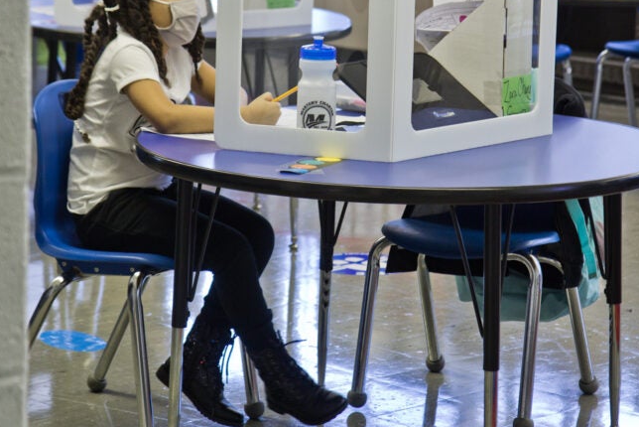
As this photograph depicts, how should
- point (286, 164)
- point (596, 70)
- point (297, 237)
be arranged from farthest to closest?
point (596, 70)
point (297, 237)
point (286, 164)

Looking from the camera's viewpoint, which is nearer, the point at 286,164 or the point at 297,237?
the point at 286,164

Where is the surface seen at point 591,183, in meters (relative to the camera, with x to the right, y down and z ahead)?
(0.48, -0.05, 4.90)

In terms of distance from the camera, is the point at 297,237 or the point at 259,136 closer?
the point at 259,136

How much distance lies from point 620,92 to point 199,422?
9.36m

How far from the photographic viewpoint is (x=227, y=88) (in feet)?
17.8

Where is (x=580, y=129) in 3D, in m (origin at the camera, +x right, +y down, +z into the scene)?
(0.56, -0.18, 5.97)

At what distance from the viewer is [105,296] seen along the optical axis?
7984mm

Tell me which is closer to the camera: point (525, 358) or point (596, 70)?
point (525, 358)

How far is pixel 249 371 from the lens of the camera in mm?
6067

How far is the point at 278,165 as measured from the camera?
16.8ft

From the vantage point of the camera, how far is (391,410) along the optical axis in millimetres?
6314

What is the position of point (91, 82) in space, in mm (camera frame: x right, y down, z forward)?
(-483, -277, 5934)

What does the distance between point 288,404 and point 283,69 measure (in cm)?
73

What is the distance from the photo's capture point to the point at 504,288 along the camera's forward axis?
19.9 feet

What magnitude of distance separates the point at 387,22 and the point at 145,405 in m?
1.06

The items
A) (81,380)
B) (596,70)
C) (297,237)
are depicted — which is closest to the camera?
(81,380)

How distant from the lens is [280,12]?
833cm

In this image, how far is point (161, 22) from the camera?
605cm

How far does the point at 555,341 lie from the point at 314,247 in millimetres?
1984

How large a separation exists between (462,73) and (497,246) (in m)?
0.54

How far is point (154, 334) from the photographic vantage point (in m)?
7.29

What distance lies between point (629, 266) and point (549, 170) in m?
3.75
